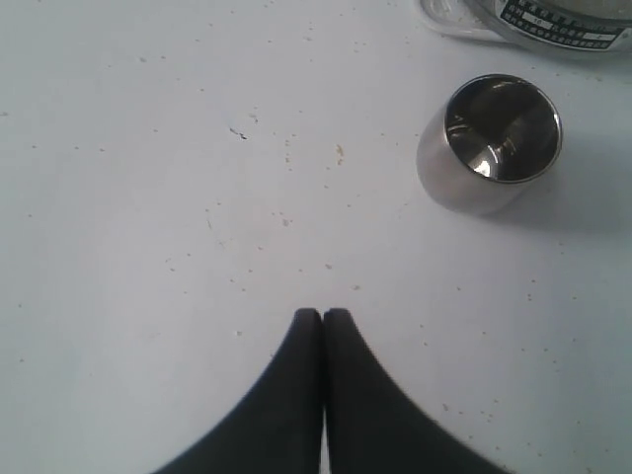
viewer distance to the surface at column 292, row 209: 13 inches
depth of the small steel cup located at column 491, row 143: 13 inches
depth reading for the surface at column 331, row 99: 14 inches
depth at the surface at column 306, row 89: 14 inches
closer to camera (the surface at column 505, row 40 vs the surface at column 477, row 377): The surface at column 477, row 377
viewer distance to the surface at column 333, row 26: 15 inches
